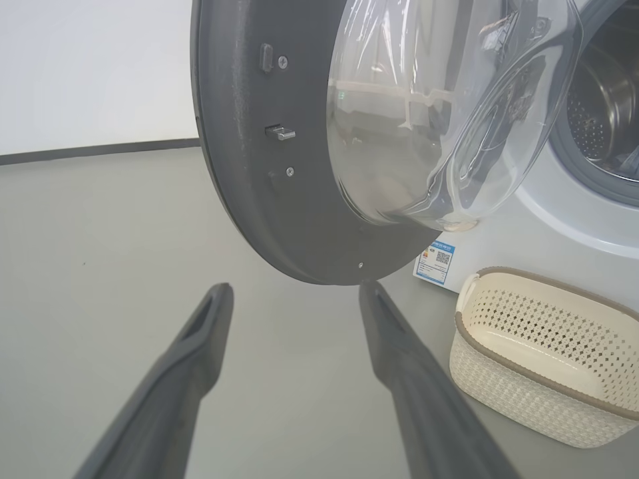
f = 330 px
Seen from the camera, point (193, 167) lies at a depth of 136.4 cm.
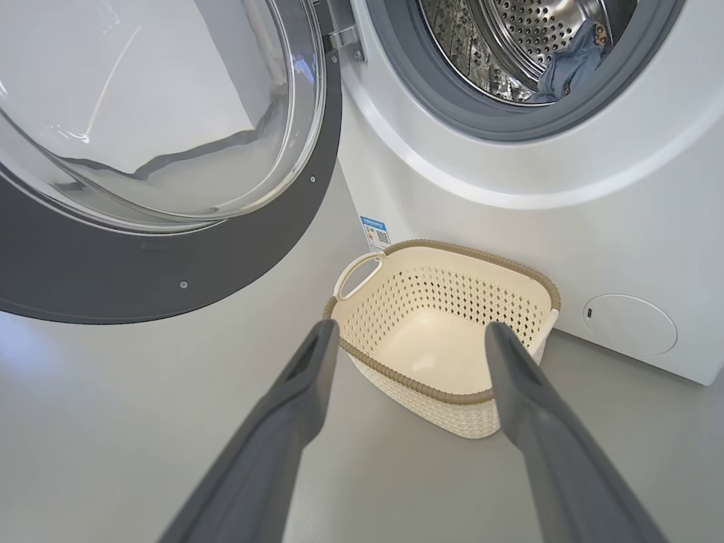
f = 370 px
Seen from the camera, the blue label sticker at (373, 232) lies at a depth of 68.6 cm.
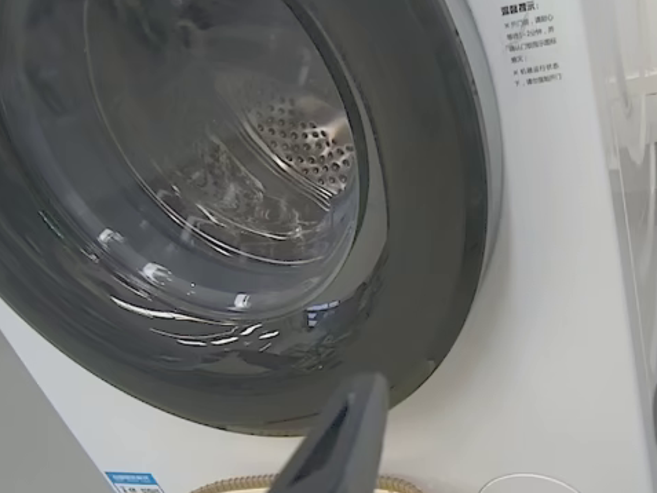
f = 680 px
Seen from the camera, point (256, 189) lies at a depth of 54.0 cm.
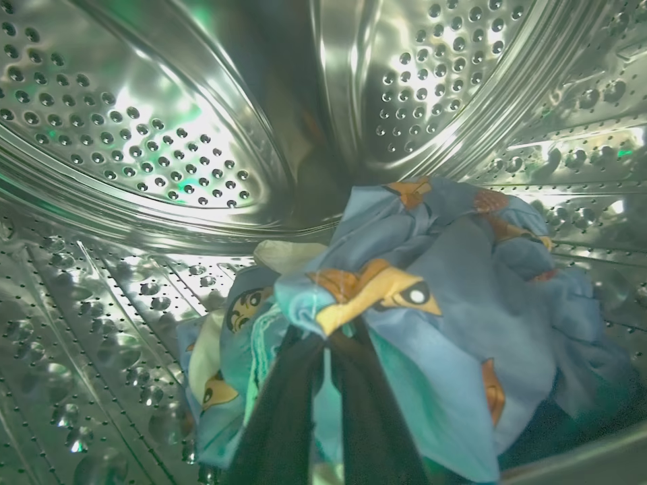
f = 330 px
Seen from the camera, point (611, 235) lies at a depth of 20.1 cm.
